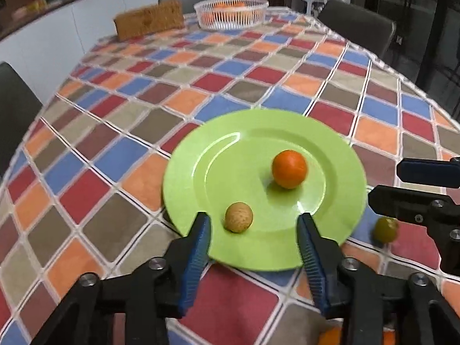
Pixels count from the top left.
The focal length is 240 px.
- Would pulling the small tan fruit at (240, 215) toward the green fruit at (386, 228) mean dragging it to the left in the image?
- no
- Which side of the small tan fruit at (240, 215) needs a block so the green fruit at (386, 228) can't slide sideways into it, left or right, from the camera's view?
- right
